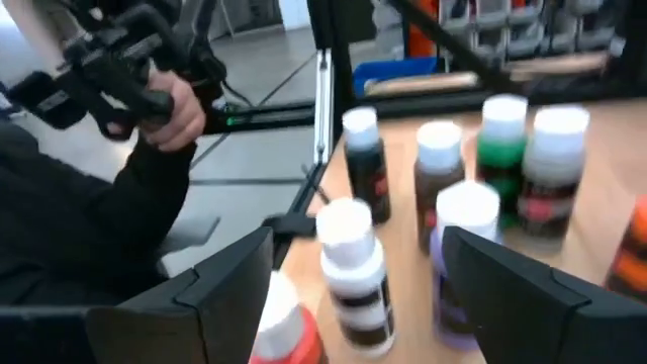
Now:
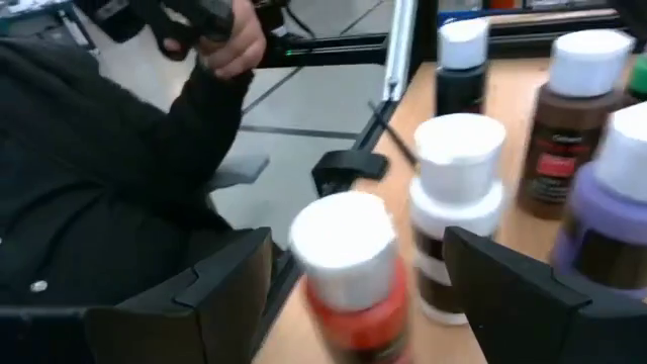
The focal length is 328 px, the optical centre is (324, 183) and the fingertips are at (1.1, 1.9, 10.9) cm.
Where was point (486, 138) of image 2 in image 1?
[361, 221]
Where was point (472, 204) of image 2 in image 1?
[360, 268]
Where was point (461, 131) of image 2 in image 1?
[345, 217]
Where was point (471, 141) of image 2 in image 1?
[352, 225]
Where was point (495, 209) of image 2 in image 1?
[380, 268]
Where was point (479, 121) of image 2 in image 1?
[356, 208]
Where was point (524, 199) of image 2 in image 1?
[422, 244]
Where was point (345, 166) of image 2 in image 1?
[283, 230]
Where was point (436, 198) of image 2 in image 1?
[335, 266]
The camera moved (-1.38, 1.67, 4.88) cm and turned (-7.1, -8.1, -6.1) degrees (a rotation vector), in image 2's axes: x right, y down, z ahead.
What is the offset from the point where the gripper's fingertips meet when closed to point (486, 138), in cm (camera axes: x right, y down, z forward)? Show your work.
In image 1: (361, 221)
Lens distortion: small
Without the rotation = (361, 221) rotated by (7.1, 8.1, 6.1) degrees = (406, 187)
Parallax in x = 406 - 486 = -80 px
Pixels from centre = 406 - 324 = 82 px
Depth = (focal length × move right - pixels from centre × move ahead) / parallax = (328 × (-1.38) - 82 × 4.88) / (-80) = (-452.64 - 400.16) / (-80) = -852.8 / (-80) = 10.7 cm
Right of the camera = (x - centre x) × depth / focal length = (486 - 324) × 10.7 / 328 = 5.3 cm
Down from the camera = (y - centre y) × depth / focal length = (138 - 183) × 10.7 / 328 = -1.5 cm
Offset = (right, down, depth) - fingertips = (5.3, -1.5, 10.7) - (1.1, 1.9, 10.9) = (4.2, -3.4, -0.2) cm
Would closing now pinch that exact spot? no
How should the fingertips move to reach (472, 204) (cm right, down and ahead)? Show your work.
In image 1: (360, 268)
Lens distortion: small
Without the rotation = (360, 268) rotated by (7.1, 8.1, 6.1) degrees = (399, 233)
Parallax in x = 399 - 472 = -73 px
Pixels from centre = 399 - 324 = 75 px
Depth = (focal length × move right - pixels from centre × move ahead) / parallax = (328 × (-1.38) - 75 × 4.88) / (-73) = (-452.64 - 366) / (-73) = -818.64 / (-73) = 11.2 cm
Right of the camera = (x - centre x) × depth / focal length = (472 - 324) × 11.2 / 328 = 5.1 cm
Down from the camera = (y - centre y) × depth / focal length = (204 - 183) × 11.2 / 328 = 0.7 cm
Offset = (right, down, depth) - fingertips = (5.1, 0.7, 11.2) - (1.1, 1.9, 10.9) = (4.0, -1.2, 0.3) cm
Would closing now pinch that exact spot? maybe
